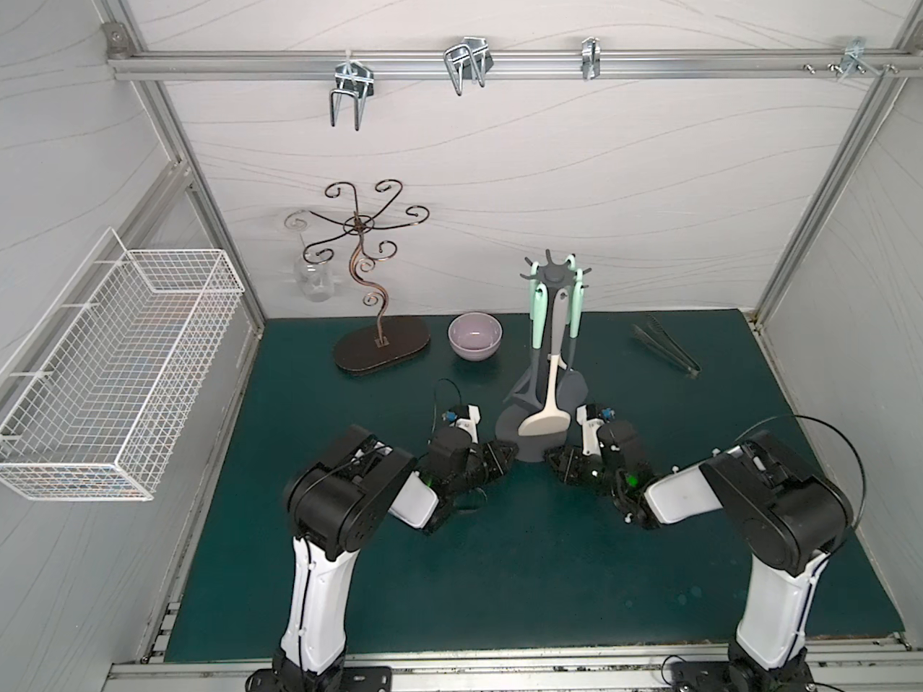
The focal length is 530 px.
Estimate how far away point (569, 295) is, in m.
0.730
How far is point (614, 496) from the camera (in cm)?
79.6
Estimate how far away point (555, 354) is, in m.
0.779
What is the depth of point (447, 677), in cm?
77.1
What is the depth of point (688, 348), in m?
1.173
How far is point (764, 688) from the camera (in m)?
0.651
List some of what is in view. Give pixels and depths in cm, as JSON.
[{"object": "black tongs", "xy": [649, 331], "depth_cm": 122.1}]
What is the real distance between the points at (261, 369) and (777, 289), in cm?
115.1
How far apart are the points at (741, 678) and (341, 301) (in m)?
0.903
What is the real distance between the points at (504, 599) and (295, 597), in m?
0.359
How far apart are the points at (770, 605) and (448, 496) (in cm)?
44.8
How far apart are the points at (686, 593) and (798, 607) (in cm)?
28.4
